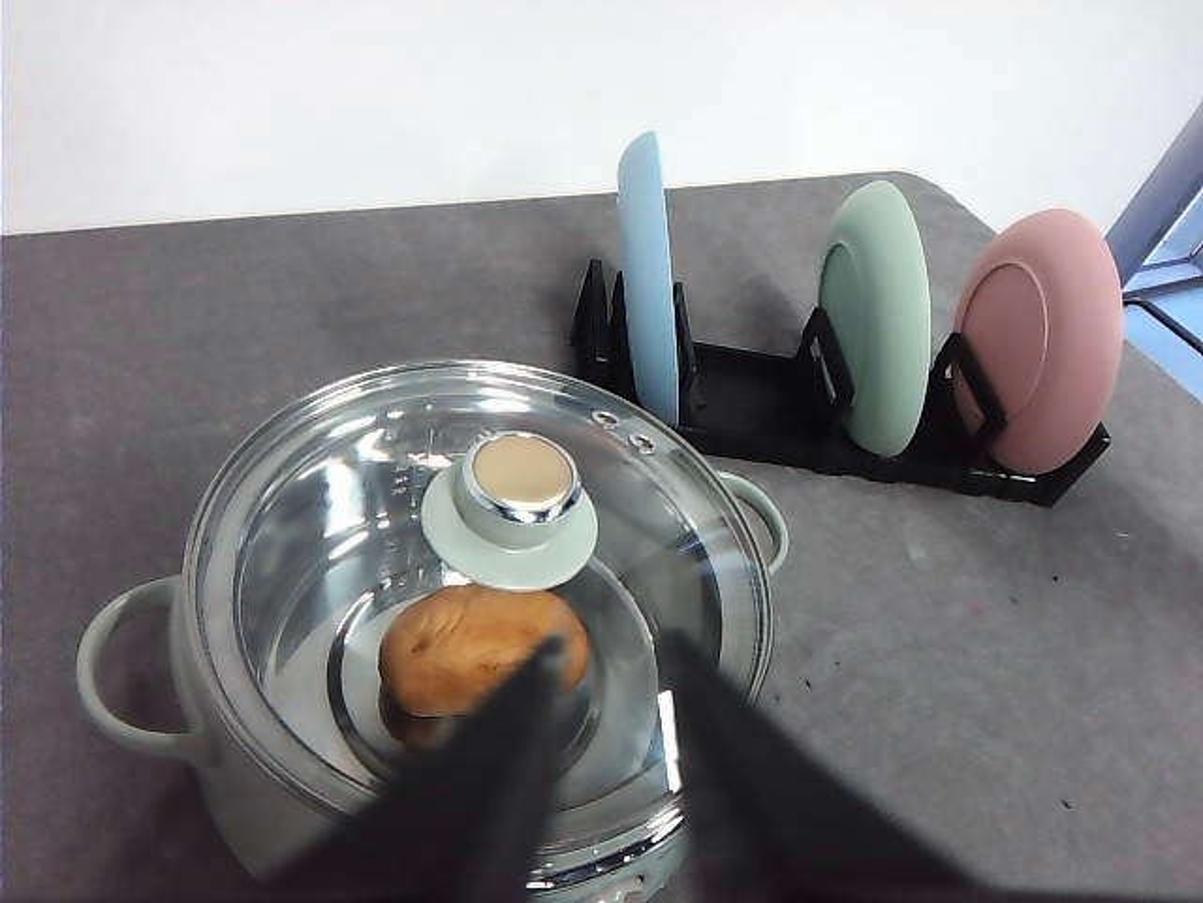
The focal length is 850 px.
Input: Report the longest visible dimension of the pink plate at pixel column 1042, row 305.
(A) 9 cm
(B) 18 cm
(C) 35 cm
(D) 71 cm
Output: B
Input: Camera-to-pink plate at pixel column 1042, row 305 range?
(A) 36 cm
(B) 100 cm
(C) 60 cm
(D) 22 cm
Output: C
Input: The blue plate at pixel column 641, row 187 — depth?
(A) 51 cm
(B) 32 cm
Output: A
